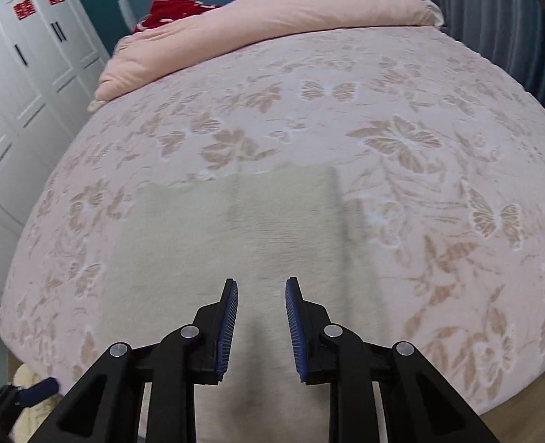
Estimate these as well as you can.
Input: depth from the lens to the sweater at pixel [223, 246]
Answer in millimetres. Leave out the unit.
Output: 186
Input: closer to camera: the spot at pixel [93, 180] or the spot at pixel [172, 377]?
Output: spot at pixel [172, 377]
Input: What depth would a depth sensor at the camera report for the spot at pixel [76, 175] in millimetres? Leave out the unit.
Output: 487
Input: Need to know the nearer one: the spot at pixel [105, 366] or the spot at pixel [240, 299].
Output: spot at pixel [105, 366]
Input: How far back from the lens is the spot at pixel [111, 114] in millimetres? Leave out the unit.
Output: 683
